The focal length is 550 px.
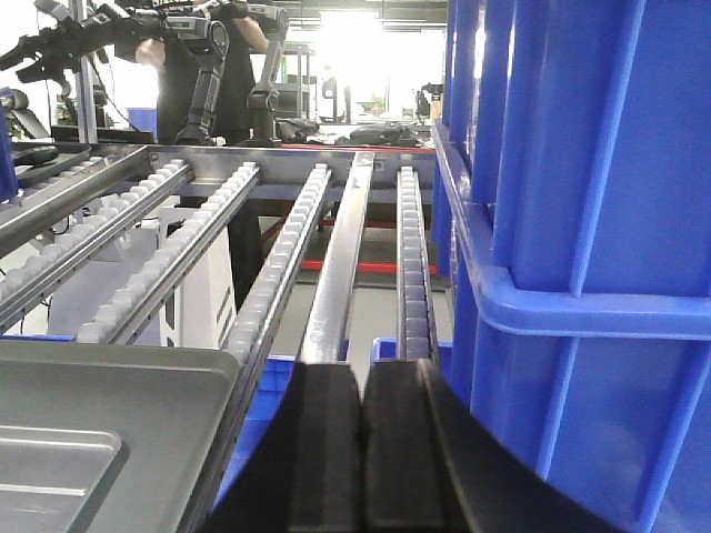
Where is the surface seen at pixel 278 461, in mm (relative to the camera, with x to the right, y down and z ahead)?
(-11, 30, 78)

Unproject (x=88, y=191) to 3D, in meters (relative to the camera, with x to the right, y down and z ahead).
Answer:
(-0.449, -0.094, 0.935)

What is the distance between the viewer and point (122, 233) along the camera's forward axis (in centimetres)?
82.6

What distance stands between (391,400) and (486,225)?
0.245 metres

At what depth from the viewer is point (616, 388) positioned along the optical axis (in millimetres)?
268

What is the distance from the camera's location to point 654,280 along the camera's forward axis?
25.0cm

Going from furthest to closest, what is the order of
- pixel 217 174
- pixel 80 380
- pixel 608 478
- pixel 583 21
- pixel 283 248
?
pixel 217 174
pixel 283 248
pixel 80 380
pixel 608 478
pixel 583 21

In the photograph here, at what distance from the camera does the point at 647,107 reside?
0.721ft

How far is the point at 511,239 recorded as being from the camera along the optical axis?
0.267m

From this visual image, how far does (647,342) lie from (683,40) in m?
0.131

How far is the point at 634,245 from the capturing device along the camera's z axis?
0.805ft

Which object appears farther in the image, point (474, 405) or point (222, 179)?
point (222, 179)

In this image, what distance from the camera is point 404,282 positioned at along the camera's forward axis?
2.173ft

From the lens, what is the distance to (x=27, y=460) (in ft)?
1.208

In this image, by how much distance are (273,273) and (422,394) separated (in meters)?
0.593

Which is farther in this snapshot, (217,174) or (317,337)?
(217,174)

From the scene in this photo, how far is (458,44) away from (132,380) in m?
0.446

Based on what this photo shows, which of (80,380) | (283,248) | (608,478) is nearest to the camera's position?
(608,478)

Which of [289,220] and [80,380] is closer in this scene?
[80,380]

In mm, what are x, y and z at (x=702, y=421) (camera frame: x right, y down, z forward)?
(171, 86, 272)

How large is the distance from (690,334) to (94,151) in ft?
3.864

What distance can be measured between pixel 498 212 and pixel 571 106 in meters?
0.063

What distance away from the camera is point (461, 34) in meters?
0.565
